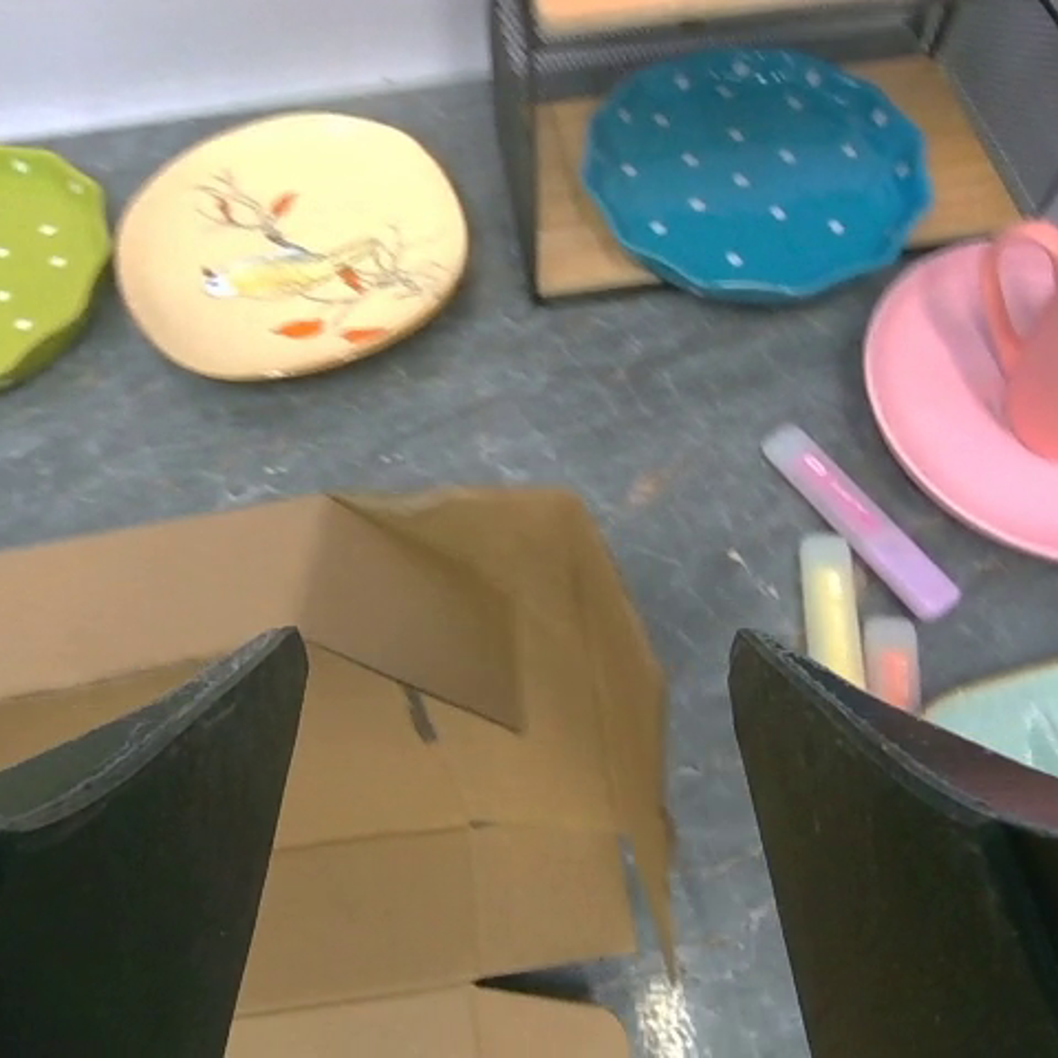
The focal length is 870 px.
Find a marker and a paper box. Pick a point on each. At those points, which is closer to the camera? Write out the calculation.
Marker: pixel (878, 541), depth: about 40.5 cm
Paper box: pixel (457, 810), depth: about 34.2 cm
Comparison: 34.2 < 40.5
Answer: paper box
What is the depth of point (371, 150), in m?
0.524
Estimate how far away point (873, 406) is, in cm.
42.5
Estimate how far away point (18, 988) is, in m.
0.067
